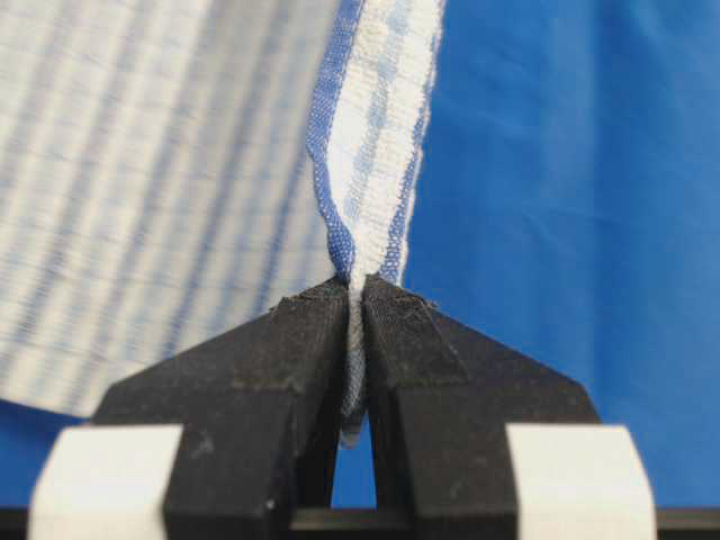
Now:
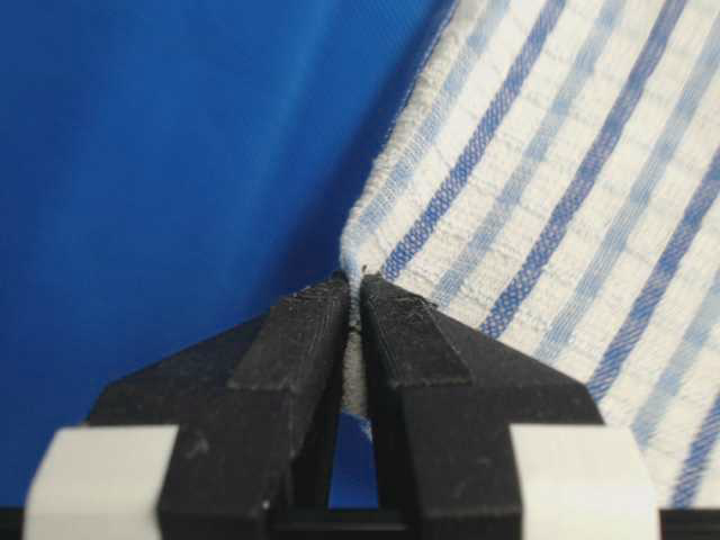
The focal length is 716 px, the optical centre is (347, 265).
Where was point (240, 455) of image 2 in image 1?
on the gripper
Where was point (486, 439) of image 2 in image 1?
on the gripper
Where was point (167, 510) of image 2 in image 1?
on the gripper
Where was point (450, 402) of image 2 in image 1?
on the gripper
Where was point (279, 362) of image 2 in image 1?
on the gripper
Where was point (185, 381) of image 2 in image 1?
on the gripper
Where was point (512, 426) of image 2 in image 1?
on the gripper
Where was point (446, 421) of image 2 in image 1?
on the gripper
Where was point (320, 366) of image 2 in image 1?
on the gripper
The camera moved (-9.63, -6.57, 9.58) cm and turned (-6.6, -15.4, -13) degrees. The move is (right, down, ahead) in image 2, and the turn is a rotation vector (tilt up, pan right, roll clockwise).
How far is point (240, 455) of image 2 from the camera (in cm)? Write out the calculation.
In image 1: it moves with the camera, so can't triangulate
Depth: about 7.6 cm
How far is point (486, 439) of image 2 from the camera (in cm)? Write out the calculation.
In image 1: it moves with the camera, so can't triangulate
Depth: about 7.8 cm
